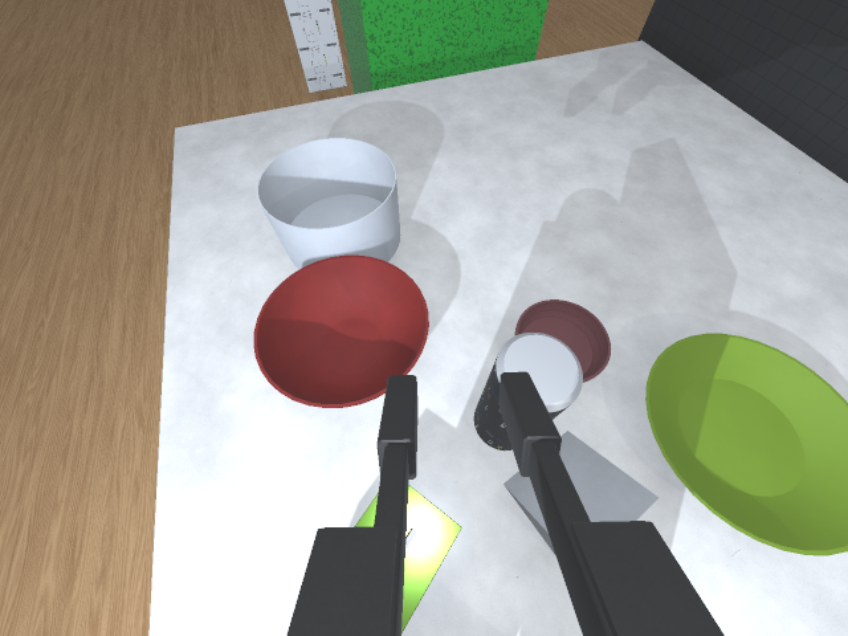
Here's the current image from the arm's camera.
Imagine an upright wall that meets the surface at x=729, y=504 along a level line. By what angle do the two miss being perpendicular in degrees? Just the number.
32
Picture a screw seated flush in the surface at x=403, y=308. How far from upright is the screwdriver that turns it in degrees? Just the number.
52
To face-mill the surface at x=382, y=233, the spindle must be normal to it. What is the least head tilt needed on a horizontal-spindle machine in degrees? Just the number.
1
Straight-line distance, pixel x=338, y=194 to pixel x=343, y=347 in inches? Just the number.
9.1
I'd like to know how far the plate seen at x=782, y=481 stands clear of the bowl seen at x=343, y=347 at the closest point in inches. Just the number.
8.0
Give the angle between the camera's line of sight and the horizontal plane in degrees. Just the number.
60
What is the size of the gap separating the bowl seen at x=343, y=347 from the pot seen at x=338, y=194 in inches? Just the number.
0.2
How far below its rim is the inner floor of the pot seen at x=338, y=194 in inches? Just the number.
3.2
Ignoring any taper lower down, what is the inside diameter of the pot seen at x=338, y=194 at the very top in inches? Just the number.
5.7
